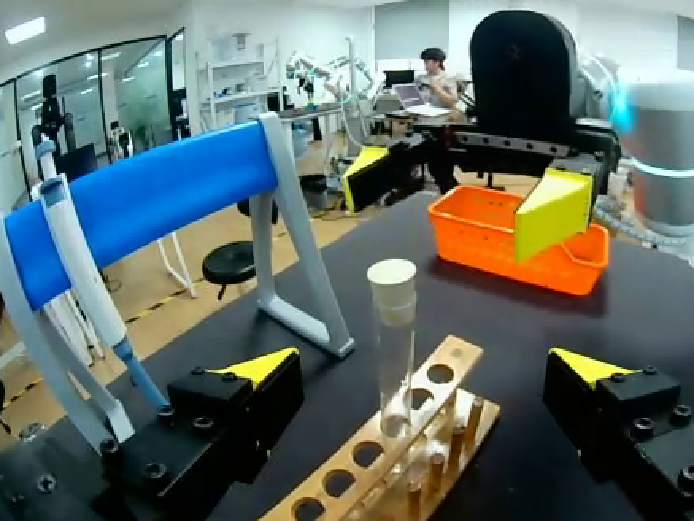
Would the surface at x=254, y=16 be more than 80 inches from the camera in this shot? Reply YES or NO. YES
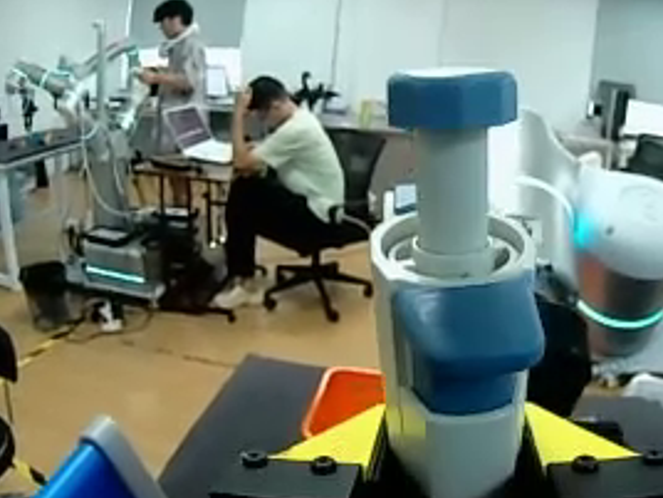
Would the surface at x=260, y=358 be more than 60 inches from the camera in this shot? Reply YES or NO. NO
